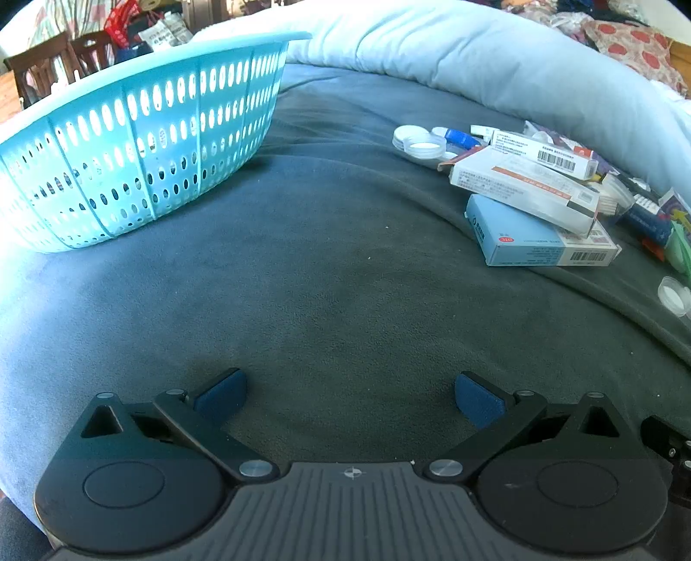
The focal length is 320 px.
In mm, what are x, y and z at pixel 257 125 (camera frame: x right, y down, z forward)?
(-69, -123, 204)

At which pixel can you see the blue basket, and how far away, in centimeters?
[129,143], 12.2 centimeters

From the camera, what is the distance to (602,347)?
151 mm

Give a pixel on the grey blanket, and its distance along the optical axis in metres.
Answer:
(337, 281), 0.176 metres

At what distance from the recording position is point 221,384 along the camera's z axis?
0.367ft

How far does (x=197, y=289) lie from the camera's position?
160 millimetres

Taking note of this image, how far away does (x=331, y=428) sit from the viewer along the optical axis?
4.90 inches

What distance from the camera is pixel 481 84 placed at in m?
0.458

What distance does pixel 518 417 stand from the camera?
3.15 inches

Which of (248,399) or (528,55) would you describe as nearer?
(248,399)

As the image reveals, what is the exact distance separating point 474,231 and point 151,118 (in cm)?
21.1

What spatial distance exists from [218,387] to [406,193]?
0.186m

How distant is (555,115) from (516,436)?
1.914 ft

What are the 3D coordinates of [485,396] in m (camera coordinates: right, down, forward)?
(0.049, 0.038, 0.109)

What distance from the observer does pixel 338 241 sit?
196 millimetres

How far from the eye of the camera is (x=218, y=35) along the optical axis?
0.682 metres

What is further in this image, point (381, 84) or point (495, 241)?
point (381, 84)

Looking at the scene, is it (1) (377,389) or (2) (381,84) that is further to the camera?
(2) (381,84)

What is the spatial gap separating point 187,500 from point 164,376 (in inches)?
3.92
